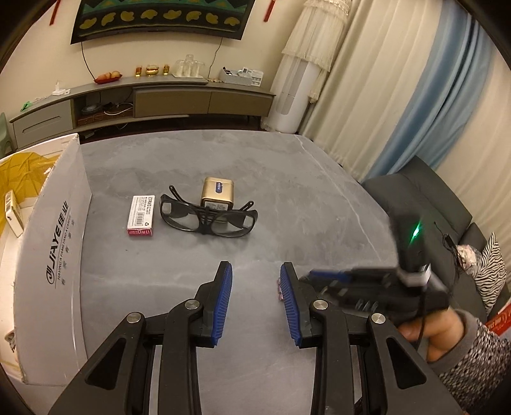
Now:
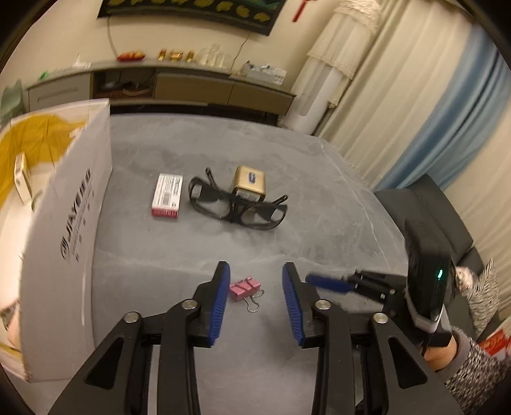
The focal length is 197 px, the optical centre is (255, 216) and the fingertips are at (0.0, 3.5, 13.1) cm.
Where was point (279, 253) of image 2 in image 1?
[254, 259]
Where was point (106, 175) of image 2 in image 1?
[85, 202]
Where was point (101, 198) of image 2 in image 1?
[83, 224]
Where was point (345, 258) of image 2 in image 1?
[328, 255]
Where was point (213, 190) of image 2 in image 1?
[182, 205]
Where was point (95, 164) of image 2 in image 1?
[71, 195]
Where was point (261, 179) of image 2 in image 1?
[229, 188]
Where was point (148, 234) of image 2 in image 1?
[126, 254]
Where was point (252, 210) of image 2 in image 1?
[222, 220]
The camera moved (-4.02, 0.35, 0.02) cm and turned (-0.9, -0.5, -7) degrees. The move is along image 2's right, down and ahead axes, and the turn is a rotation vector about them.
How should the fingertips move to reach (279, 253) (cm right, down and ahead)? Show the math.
In image 1: (254, 259)
Lens distortion: small
With the camera's turn undone = (254, 259) rotated by (0.9, 0.5, 7) degrees = (251, 255)
Shift in x = 251 - 279 = -28 px
Pixels from centre = 251 - 255 = -4 px
Depth = (focal length * move right - pixels from centre * move ahead) / shift = (197 * (-4.02) - (-4) * 0.02) / (-28) = (-791.94 - (-0.08)) / (-28) = -791.86 / (-28) = 28.3 cm
Right of the camera ≈ 3.5 cm
Down from the camera ≈ 5.5 cm
From the fingertips = (right, down, depth) - fingertips = (3.5, 5.5, 28.3) - (0.0, 3.5, 13.1) = (3.5, 2.0, 15.2) cm
Between the fingers? no
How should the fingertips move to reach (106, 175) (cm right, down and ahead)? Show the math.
In image 1: (85, 202)
Lens distortion: too large to triangulate
Depth by eye ≈ 22.6 cm
Right of the camera ≈ -22.2 cm
Down from the camera ≈ -6.2 cm
From the fingertips = (right, down, depth) - fingertips = (-22.2, -6.2, 22.6) - (0.0, 3.5, 13.1) = (-22.2, -9.7, 9.5) cm
Between the fingers? no
